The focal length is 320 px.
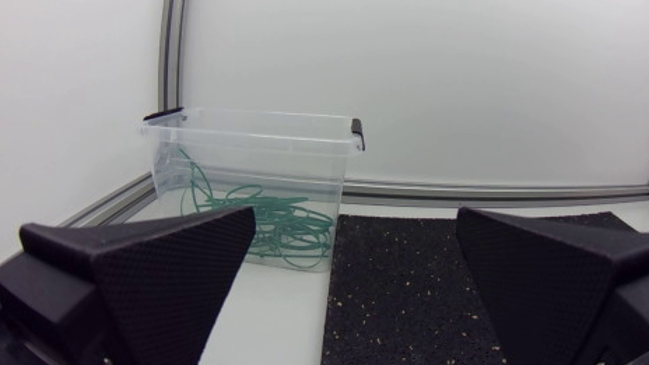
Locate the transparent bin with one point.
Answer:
(253, 167)

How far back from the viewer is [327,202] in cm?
35.2

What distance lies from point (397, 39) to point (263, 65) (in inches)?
10.66

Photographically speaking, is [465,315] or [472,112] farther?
[472,112]

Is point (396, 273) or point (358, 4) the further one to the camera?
point (358, 4)

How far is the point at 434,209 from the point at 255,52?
0.47 meters

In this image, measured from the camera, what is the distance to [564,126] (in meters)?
0.57

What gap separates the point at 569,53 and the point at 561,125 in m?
0.17

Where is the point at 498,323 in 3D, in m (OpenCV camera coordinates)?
(0.050, 0.044, 0.078)

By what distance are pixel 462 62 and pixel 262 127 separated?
1.329 ft

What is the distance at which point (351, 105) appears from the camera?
60.4cm

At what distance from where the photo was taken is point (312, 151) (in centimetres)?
31.8

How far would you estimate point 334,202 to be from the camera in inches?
13.80

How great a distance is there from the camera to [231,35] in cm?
57.8

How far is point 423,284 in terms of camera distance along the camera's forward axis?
13.90 inches

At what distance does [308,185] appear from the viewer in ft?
1.13

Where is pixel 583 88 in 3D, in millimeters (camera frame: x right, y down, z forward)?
(603, -195, 533)

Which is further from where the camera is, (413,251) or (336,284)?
(413,251)
